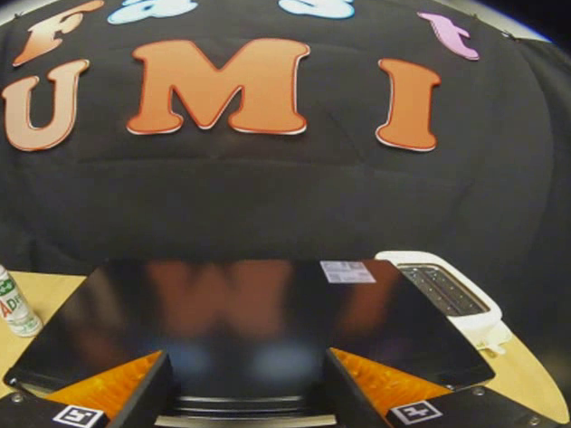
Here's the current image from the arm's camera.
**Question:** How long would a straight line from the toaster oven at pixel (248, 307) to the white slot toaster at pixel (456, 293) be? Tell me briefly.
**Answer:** Just about 0.298 meters.

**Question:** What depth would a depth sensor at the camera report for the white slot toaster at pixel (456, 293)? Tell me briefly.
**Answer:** Looks like 0.348 meters.

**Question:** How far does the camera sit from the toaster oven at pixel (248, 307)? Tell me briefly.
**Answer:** Looks like 0.230 meters.

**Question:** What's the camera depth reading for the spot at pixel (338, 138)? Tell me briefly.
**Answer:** 0.701 meters from the camera.

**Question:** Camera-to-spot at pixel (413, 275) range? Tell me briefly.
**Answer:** Roughly 0.398 meters from the viewpoint.

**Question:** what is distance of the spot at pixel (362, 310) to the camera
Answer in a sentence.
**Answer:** Its depth is about 0.234 meters.

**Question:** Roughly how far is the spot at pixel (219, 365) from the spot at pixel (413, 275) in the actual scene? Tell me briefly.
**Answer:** Close to 0.331 meters.

